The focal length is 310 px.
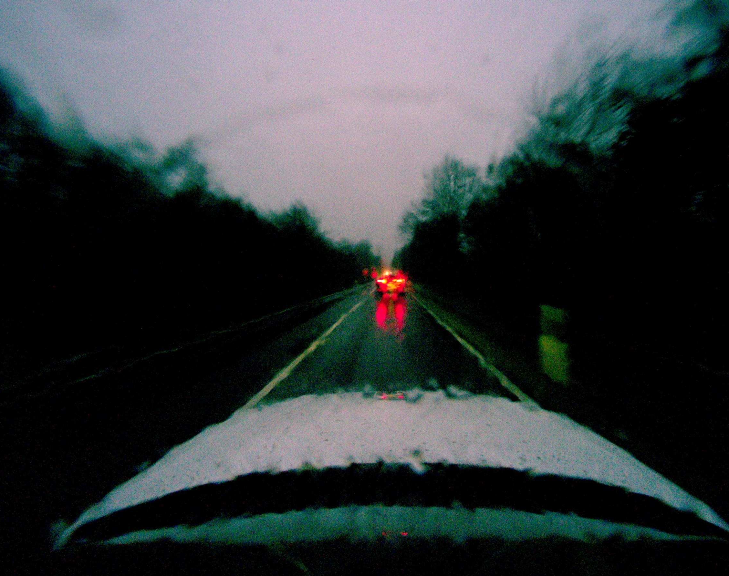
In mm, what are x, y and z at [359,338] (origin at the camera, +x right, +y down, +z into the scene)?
(-114, 1204, 7713)

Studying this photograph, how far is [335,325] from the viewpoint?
9393 mm

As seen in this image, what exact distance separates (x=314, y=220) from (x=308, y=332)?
118 ft

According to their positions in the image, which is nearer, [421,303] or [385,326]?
[421,303]

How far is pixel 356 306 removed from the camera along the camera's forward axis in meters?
15.3

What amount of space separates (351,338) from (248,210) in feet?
68.6

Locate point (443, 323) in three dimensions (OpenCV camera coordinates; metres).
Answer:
(2.44, 1.06, 9.58)

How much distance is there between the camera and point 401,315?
19897 mm

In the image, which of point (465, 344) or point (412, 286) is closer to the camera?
point (465, 344)

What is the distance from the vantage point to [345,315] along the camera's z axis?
11961 millimetres

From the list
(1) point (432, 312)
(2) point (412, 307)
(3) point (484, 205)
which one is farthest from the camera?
(3) point (484, 205)

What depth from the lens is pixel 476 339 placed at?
7.29 metres

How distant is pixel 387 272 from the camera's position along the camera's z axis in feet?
66.5

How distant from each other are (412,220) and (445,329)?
33783 millimetres

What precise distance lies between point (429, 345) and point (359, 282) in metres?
48.3

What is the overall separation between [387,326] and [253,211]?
47.7 ft

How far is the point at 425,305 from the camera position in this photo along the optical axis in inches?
572

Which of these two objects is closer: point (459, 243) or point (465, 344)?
point (465, 344)

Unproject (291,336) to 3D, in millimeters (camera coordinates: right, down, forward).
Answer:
(-1841, 1211, 8165)

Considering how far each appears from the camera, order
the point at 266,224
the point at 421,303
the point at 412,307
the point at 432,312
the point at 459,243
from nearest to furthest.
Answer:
1. the point at 432,312
2. the point at 421,303
3. the point at 412,307
4. the point at 266,224
5. the point at 459,243

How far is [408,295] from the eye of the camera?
19994 mm

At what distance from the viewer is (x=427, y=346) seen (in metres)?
6.60

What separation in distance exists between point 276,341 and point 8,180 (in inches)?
507
